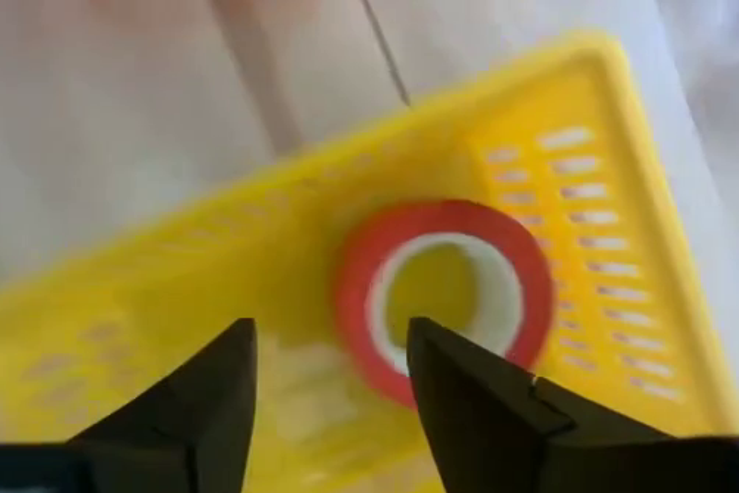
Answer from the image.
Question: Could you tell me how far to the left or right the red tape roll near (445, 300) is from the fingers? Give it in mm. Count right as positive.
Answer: 34

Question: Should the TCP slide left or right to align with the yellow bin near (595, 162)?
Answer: right

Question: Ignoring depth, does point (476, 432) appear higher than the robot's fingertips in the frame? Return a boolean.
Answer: False

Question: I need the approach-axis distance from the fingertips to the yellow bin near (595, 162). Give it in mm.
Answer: 15

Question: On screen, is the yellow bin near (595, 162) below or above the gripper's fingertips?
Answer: Above

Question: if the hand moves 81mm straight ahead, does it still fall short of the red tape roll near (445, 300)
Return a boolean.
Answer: False

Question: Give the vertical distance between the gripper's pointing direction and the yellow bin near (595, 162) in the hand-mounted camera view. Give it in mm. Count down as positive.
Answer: -39

